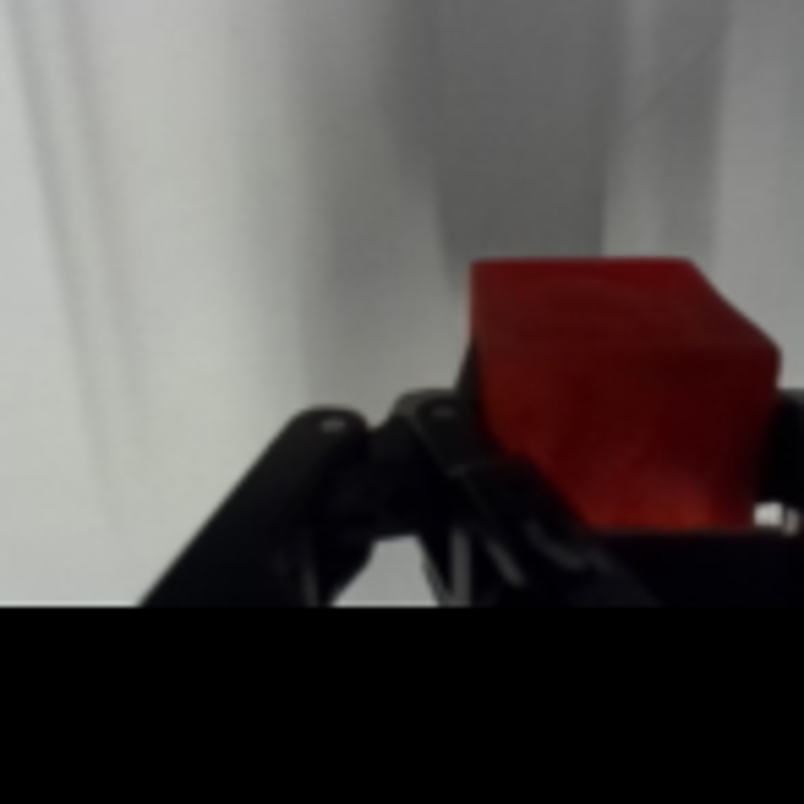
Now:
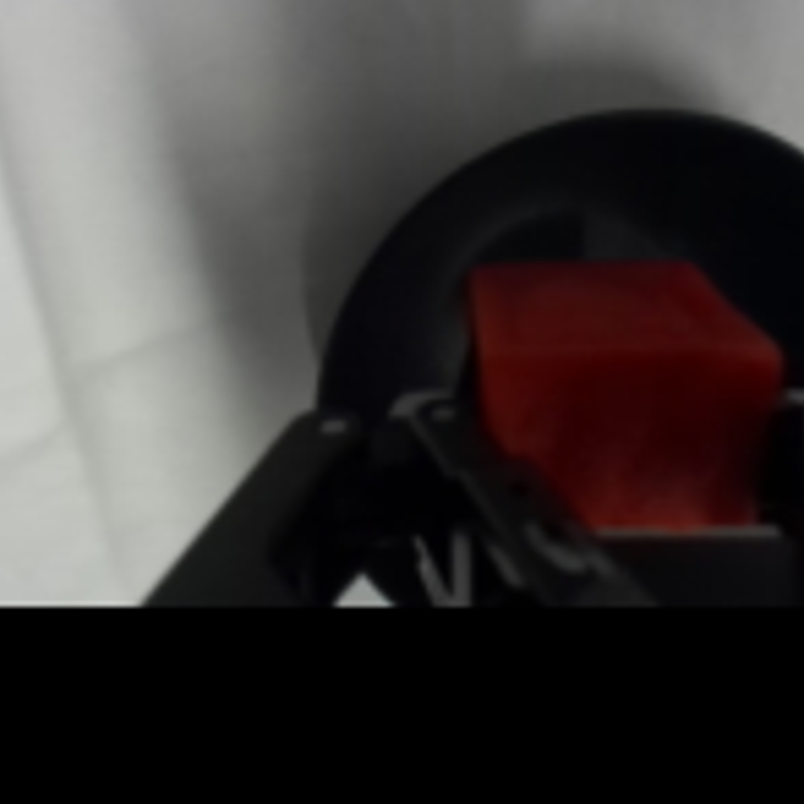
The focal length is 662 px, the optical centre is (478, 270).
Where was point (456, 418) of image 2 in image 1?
on the gripper
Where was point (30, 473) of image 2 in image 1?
out of view
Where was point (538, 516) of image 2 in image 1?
on the gripper
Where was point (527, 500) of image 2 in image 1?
on the gripper
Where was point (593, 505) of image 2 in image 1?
moved
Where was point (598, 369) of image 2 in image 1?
moved
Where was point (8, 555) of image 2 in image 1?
out of view
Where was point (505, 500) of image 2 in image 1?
on the gripper
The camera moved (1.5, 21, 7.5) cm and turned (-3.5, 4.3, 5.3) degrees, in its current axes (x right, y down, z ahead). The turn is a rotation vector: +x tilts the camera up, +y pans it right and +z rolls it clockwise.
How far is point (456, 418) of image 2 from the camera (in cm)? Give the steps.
Same point in image 1: it moves with the camera, so can't triangulate
Depth by eye ≈ 11.4 cm
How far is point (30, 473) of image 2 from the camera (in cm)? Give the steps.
Same point in image 1: out of view, so can't triangulate
Depth by eye ≈ 22.7 cm
